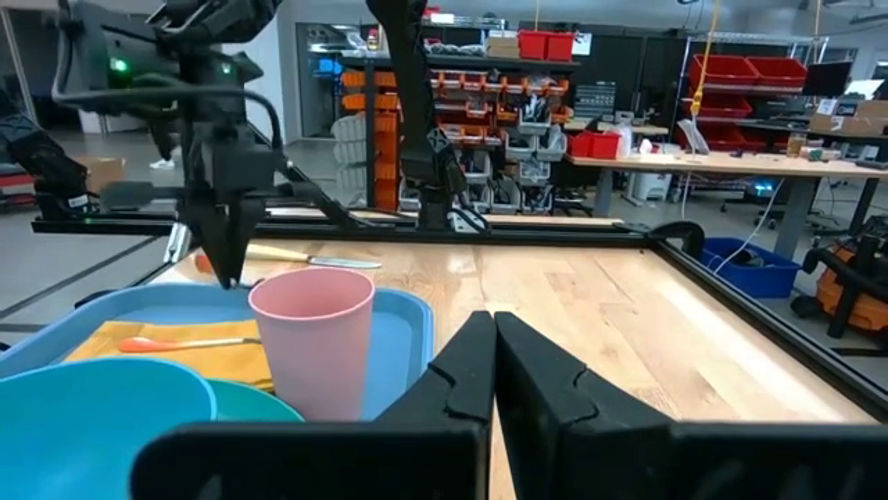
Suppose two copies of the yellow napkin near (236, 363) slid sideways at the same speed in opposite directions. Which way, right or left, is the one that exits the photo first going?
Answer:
Left.
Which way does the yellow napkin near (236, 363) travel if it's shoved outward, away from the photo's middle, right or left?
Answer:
Left.
